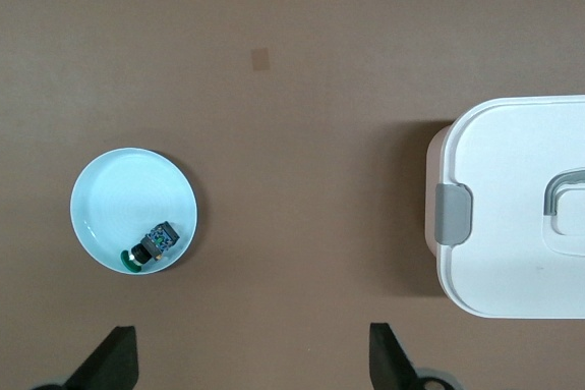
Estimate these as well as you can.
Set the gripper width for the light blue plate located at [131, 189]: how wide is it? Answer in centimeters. 18.5 centimeters, roughly.
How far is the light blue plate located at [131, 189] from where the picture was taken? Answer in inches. That's 22.7 inches.
